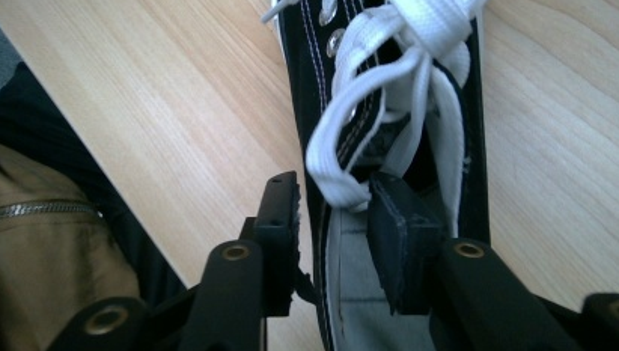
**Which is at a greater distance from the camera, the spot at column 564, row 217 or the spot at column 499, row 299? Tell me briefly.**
The spot at column 564, row 217 lies farther out.

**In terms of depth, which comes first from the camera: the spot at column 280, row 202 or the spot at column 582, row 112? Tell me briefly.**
Closer: the spot at column 280, row 202

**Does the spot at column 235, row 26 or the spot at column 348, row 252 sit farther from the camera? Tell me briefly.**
The spot at column 235, row 26, by depth.

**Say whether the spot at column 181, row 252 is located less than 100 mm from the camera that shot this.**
No.

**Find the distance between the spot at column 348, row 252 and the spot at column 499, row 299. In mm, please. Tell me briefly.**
47 mm or so.

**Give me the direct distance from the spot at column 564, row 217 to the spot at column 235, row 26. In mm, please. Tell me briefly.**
They're about 191 mm apart.

